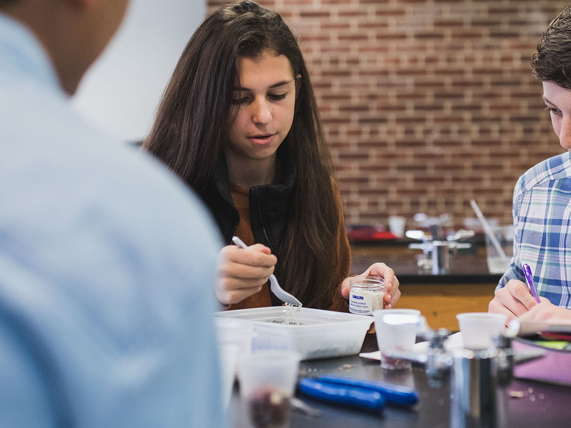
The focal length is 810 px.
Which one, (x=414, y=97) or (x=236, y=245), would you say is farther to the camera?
(x=414, y=97)

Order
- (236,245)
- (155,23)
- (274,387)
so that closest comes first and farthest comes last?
(274,387) → (236,245) → (155,23)

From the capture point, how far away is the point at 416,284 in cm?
277

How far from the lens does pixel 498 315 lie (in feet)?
4.04

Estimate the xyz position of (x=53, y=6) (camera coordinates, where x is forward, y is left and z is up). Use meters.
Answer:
(0.61, 0.17, 0.16)

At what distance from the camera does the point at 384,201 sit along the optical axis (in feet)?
16.4

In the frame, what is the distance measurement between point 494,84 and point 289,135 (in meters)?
3.18

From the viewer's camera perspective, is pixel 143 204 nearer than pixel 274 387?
Yes

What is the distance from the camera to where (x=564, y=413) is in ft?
3.37

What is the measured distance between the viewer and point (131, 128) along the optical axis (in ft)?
18.2

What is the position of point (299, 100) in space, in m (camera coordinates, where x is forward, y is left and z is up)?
(2.02, -0.03, 0.28)

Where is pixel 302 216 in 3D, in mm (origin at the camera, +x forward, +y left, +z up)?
(1937, -42, -6)

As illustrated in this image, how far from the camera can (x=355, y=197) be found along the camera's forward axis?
198 inches

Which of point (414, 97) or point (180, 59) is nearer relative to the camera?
point (180, 59)

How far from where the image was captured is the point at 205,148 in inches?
70.8

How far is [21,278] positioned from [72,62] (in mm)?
249

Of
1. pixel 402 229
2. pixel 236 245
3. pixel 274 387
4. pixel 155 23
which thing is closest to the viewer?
pixel 274 387

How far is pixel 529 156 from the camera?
4869mm

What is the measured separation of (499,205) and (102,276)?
4596 mm

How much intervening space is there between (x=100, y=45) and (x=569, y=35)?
113 cm

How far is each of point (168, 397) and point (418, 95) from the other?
4.57 meters

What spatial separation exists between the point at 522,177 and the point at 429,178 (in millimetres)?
3077

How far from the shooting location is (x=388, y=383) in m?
1.20
